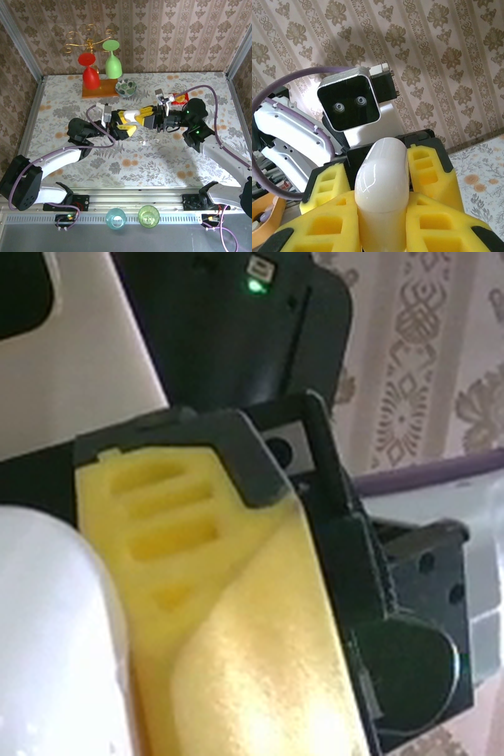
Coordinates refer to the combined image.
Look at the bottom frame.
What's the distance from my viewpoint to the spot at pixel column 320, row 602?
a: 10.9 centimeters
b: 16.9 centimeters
a
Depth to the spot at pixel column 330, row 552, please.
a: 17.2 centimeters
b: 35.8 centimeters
a
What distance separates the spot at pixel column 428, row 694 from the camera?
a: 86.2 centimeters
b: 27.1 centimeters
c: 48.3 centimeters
b
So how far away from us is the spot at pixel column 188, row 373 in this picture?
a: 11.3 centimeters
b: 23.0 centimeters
b
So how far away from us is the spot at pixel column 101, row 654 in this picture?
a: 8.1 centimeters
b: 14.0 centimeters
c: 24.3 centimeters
a
